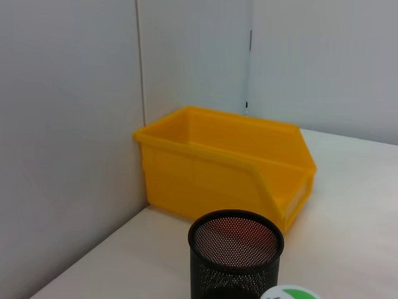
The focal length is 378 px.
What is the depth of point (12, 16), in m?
0.33
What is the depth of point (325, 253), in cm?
46.5
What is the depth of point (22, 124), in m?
0.36
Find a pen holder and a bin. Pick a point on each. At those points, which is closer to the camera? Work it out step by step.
Pen holder: pixel (235, 249), depth ~ 37.9 cm
Bin: pixel (224, 167), depth ~ 45.5 cm
Depths: 37.9 < 45.5
Answer: pen holder
